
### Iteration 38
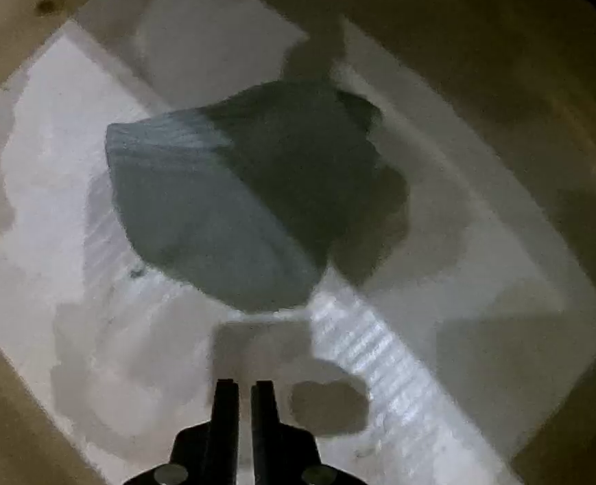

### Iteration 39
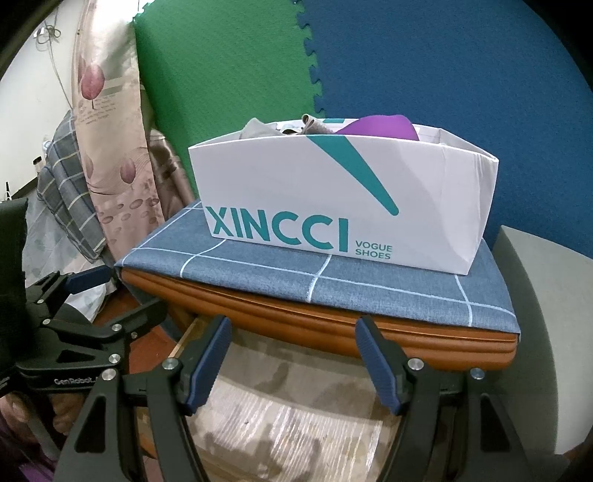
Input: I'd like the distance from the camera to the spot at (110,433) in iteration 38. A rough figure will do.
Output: I'd estimate 14 cm.
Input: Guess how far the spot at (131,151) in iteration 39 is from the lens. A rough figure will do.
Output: It's about 53 cm away.
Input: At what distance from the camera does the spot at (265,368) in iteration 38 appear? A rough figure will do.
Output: Roughly 14 cm.
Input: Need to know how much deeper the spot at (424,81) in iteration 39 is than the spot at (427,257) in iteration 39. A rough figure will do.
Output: Just about 13 cm.
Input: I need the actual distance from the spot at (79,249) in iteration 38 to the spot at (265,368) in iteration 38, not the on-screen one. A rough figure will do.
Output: ~8 cm
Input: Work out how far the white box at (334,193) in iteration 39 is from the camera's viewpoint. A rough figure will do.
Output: Somewhere near 17 cm.
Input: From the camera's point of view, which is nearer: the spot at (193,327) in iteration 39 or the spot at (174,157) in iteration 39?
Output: The spot at (193,327) in iteration 39 is nearer the lens.
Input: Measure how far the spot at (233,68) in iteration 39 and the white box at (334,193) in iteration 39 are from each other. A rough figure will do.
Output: I get 55 cm.
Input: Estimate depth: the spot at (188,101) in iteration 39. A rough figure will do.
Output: 55 cm or so.
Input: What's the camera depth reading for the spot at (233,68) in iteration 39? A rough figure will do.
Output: It's roughly 44 cm from the lens.
